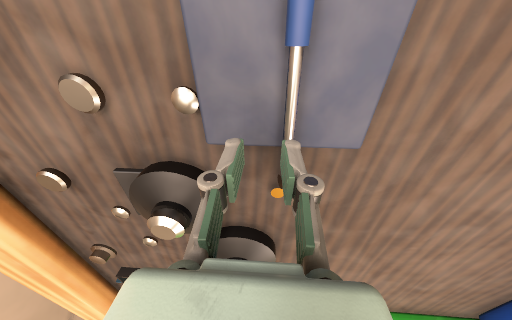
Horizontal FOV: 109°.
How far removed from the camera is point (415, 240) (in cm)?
26.3

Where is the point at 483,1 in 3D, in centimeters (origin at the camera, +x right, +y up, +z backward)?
(14.2, 9.9, -11.6)

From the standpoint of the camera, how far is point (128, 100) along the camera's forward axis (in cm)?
17.0

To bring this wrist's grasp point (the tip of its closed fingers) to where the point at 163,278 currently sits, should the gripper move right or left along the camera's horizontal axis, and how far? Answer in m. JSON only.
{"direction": "left", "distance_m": 0.030}

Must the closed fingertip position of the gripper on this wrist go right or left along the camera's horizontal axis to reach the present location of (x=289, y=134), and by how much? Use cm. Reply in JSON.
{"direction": "right", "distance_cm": 2.4}

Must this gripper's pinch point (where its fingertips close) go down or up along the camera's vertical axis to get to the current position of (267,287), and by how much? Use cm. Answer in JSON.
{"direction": "down", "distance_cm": 3.1}

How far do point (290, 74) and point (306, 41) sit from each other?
0.021 meters

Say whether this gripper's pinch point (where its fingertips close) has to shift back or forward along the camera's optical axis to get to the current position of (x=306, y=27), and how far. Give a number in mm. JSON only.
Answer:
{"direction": "back", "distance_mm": 25}

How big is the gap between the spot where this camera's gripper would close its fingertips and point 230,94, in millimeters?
64

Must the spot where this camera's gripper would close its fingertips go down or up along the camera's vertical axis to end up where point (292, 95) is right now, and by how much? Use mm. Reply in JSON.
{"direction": "up", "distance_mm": 50}

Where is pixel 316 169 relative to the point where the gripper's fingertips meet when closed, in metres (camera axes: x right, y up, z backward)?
(0.061, -0.008, -0.065)

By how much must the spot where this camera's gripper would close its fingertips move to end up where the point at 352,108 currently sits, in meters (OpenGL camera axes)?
(0.075, 0.045, -0.016)

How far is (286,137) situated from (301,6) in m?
0.087

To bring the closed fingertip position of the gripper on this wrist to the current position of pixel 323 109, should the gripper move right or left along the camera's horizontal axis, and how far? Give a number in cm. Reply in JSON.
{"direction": "right", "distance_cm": 5.2}

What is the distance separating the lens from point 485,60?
0.134m

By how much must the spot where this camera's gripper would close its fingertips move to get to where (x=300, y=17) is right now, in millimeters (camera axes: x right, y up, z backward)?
(22, 85, 28)

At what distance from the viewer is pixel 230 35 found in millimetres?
129

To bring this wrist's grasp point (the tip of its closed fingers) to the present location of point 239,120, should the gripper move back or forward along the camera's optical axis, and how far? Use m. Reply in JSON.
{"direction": "forward", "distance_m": 0.029}

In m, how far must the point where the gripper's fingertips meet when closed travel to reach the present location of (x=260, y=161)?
0.064
